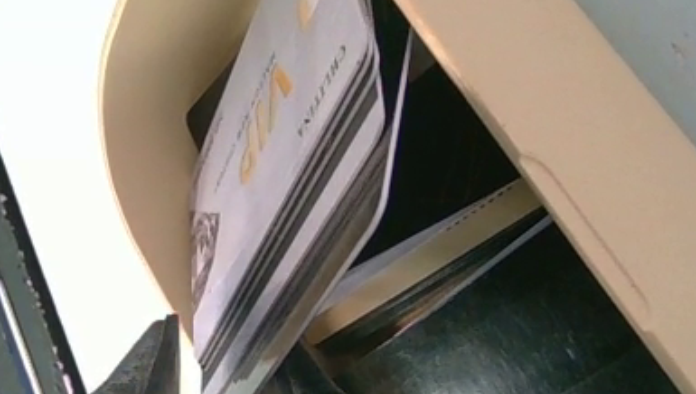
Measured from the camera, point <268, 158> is 144 millimetres away.
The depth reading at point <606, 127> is 116 millimetres.
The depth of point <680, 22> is 129 millimetres.
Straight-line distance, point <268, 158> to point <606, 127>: 58 millimetres.
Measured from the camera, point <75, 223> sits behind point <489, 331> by 171 millimetres.
